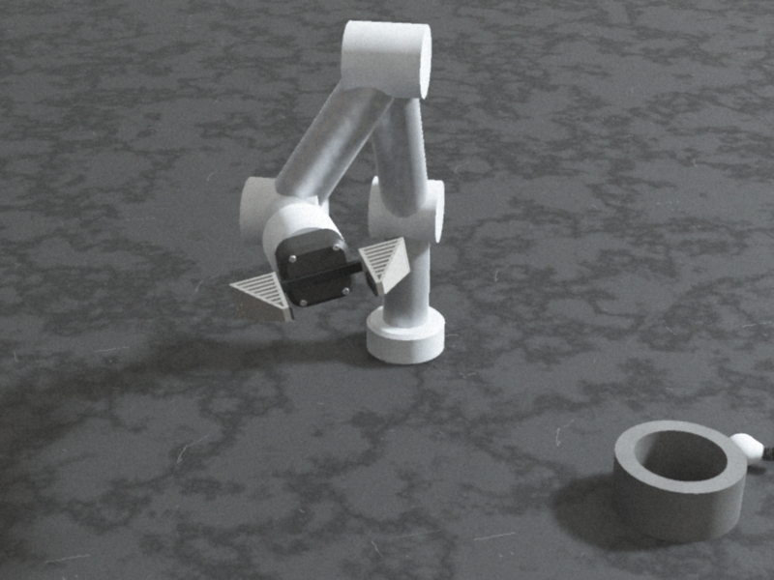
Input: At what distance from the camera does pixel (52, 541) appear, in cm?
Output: 101.7 cm, roughly.
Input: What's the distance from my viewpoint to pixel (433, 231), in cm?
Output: 121.1 cm, roughly.
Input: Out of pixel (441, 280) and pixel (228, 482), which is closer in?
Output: The closer one is pixel (228, 482).
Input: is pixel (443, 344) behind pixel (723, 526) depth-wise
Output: Yes.
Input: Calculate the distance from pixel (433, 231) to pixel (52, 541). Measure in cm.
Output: It's about 44.9 cm.
